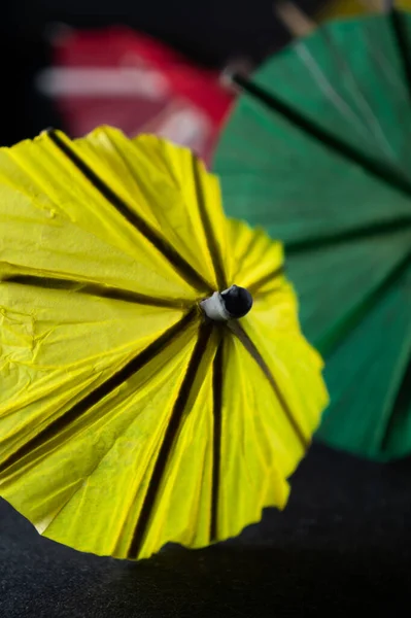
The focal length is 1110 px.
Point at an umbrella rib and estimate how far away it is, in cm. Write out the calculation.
Position in the image: (169, 442)
Opposite edges: (130, 557), (208, 322)
Apparent size = sqrt((208 - 130)^2 + (557 - 322)^2) = 248 px
Physical size ≈ 4.0 cm
Distance = focal length * physical size / apparent size = 1110 * 4.0 / 248 = 17.9 cm
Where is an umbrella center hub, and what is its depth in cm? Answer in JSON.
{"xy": [228, 304], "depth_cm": 17.5}
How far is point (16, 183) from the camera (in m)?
0.176
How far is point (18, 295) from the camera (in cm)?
17.0
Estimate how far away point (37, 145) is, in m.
0.182
